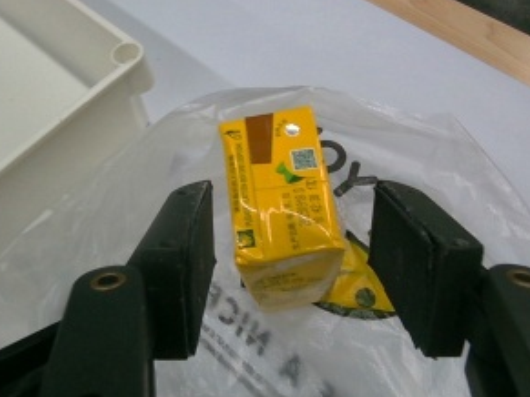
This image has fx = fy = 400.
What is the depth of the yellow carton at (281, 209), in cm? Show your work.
Actual size ~ 3.7 cm
Edges: (234, 218), (333, 200)
Size in pixels = sqrt((333 - 234)**2 + (218 - 200)**2) = 101 px
Depth = focal length * actual size / size in pixels = 400 * 3.7 / 101 = 14.7 cm
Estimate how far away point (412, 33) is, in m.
0.324
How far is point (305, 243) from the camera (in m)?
0.141
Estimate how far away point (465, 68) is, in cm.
30.4
